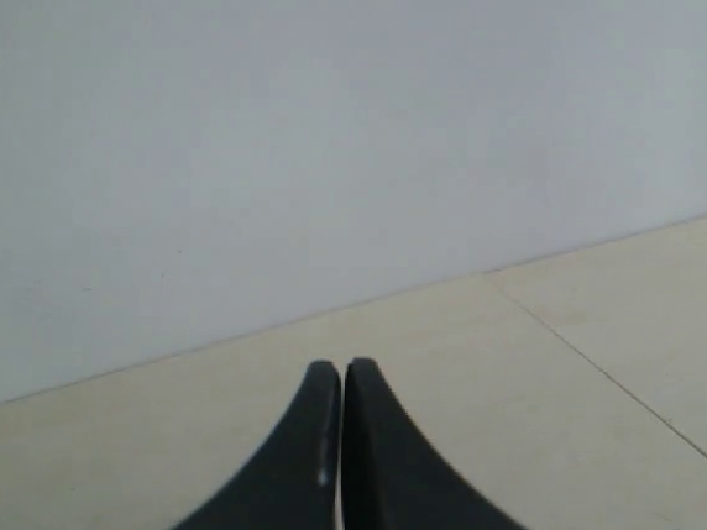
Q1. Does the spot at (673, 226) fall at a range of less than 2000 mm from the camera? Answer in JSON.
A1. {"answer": true}

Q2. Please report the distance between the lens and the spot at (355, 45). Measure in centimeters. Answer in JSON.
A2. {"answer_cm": 63.4}

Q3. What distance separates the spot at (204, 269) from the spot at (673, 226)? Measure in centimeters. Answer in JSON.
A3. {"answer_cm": 63.8}

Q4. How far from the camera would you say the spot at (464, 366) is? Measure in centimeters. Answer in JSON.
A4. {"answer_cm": 62.7}

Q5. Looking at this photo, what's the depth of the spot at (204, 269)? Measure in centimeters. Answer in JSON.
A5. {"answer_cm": 68.4}

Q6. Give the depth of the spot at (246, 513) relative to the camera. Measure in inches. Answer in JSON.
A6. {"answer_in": 2.7}

